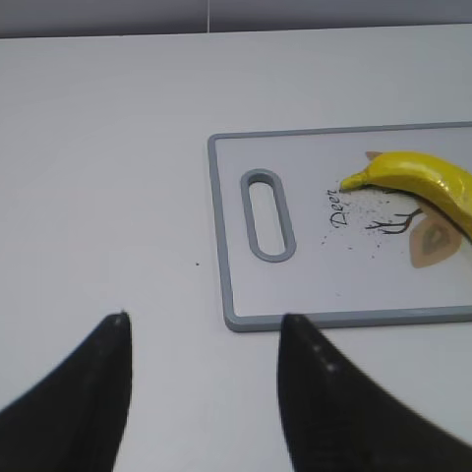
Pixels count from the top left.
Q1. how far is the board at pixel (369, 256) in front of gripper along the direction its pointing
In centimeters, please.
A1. 27.4 centimeters

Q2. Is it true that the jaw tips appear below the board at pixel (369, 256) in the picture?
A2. yes

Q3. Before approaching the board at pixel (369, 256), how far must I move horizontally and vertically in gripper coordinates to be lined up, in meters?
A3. right by 0.143 meters; down by 0.098 meters

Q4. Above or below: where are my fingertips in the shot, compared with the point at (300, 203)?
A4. below

